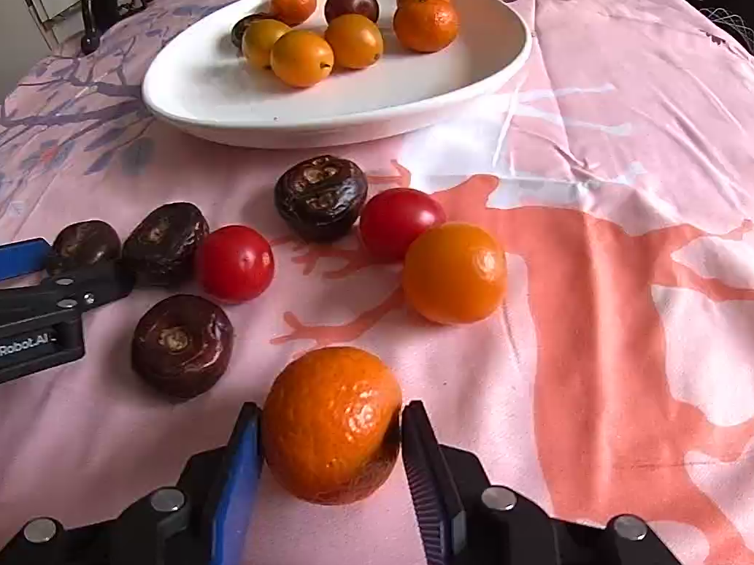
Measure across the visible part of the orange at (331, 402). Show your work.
True size ≈ 4.1 cm
Edge pixels: (327, 504), (334, 347)
Apparent size = √((334 - 327)² + (504 - 347)²) = 157 px
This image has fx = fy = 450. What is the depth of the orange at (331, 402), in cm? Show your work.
Distance from the camera = focal length × true size / apparent size = 450 × 4.1 / 157 = 11.8 cm
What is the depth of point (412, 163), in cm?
21.2
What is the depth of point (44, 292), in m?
0.13
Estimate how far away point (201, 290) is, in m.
0.19
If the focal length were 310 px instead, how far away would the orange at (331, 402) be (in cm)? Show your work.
Distance from the camera = focal length × true size / apparent size = 310 × 4.1 / 157 = 8.1 cm
